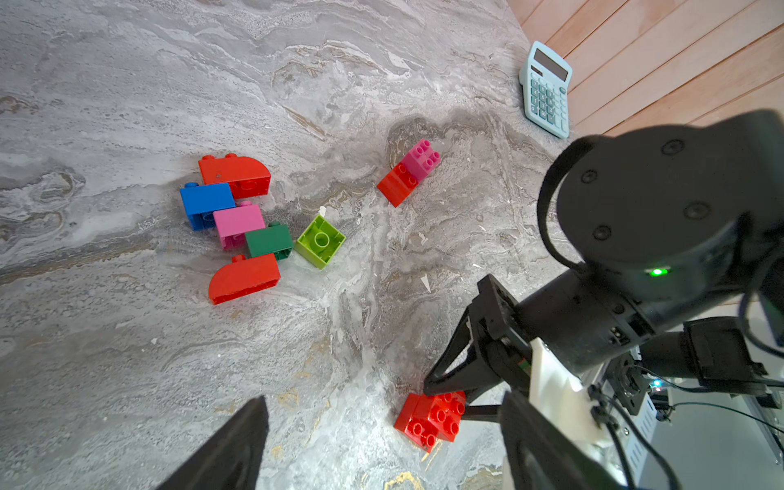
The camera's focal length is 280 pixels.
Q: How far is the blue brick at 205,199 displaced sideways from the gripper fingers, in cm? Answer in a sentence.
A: The left-right offset of the blue brick at 205,199 with respect to the end effector is 12.9 centimetres to the left.
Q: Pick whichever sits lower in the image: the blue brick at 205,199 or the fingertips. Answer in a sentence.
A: The fingertips are lower in the image.
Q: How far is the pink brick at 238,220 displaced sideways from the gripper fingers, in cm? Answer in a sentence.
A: The left-right offset of the pink brick at 238,220 with respect to the end effector is 10.9 centimetres to the left.
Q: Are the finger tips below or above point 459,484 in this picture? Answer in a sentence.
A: The finger tips appear above point 459,484 in the picture.
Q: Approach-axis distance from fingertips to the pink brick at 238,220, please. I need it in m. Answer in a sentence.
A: The forward offset of the pink brick at 238,220 from the gripper's fingertips along the approach axis is 0.129 metres.
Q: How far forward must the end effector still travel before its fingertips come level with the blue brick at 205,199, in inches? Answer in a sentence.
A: The along-axis distance from the fingertips to the blue brick at 205,199 works out to 5.1 inches.
